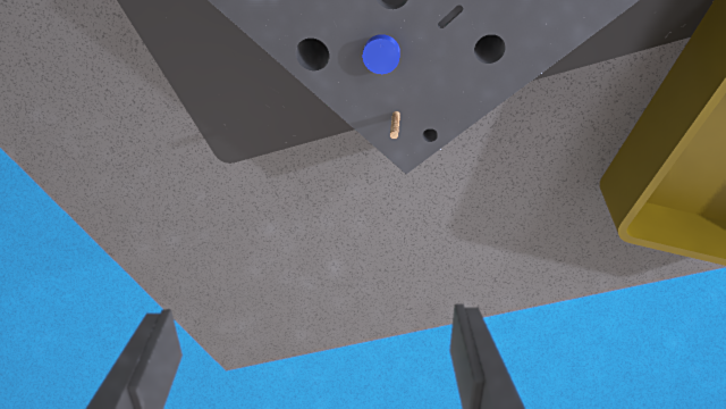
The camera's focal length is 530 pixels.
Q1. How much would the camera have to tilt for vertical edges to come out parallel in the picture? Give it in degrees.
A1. 50

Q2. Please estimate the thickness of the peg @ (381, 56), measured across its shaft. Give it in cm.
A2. 2.4

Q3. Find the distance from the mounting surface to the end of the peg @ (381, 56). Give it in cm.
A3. 0.7

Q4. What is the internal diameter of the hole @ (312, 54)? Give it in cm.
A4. 2.4

